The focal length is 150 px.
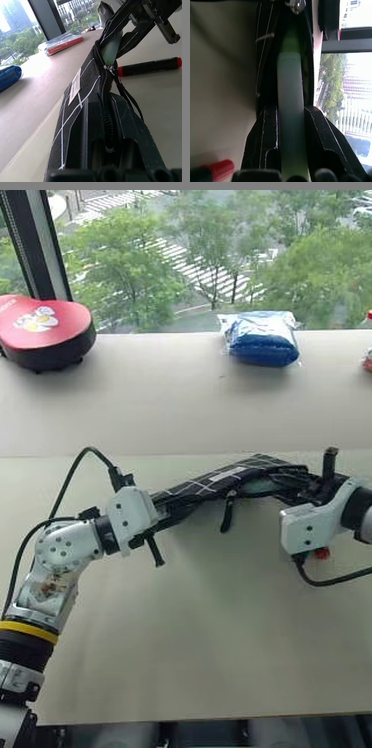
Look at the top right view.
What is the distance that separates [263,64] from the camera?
3.67 inches

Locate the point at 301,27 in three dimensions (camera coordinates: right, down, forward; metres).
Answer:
(0.013, -0.039, 0.091)

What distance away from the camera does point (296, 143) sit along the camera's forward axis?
0.251 feet

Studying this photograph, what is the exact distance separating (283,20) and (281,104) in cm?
5.0

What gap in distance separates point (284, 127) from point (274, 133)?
17 mm

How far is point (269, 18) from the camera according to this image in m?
0.09

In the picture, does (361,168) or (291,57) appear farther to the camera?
(291,57)

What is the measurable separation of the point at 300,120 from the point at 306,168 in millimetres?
24

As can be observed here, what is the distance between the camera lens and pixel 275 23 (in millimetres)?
89

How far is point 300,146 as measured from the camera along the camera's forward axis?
0.08m

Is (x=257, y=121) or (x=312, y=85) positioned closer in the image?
(x=257, y=121)

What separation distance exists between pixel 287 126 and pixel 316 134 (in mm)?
19

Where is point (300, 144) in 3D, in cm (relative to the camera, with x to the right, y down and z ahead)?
(1.0, 2.7, 7.6)

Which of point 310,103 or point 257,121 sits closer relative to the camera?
point 257,121

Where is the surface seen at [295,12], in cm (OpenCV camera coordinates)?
(0.9, -4.6, 8.8)

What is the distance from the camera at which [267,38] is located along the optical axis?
92mm

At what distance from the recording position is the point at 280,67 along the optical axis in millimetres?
88

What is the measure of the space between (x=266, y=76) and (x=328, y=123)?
0.05 meters

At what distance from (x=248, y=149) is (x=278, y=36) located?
0.07 m

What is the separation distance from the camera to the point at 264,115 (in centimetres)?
7.4

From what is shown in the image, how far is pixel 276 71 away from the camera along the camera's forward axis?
94 millimetres
